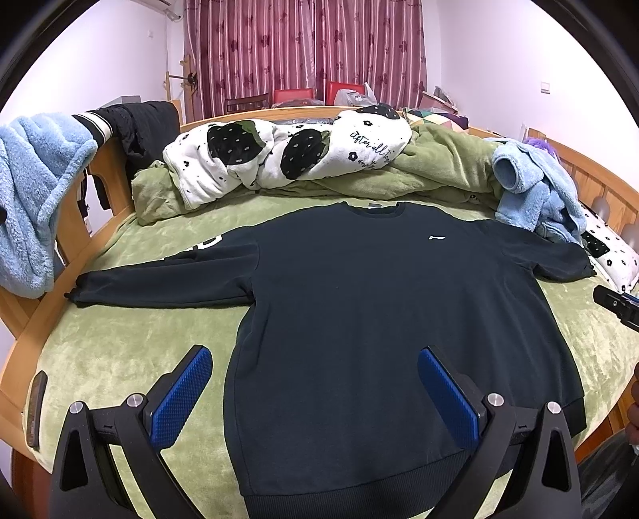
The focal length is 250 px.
Between the spot at pixel x=161, y=307 and the green bed at x=120, y=351, the one more in the foreground is the green bed at x=120, y=351.
The spot at pixel x=285, y=207 has a depth from the camera of 62.8 cm.
In this image, the depth of the spot at pixel x=479, y=295 is roughly 35.4 cm.
The camera sees the spot at pixel x=404, y=149 at a depth of 62.2 cm.
Between the spot at pixel x=479, y=295 and the green bed at x=120, y=351, the distance is 59.1 cm.
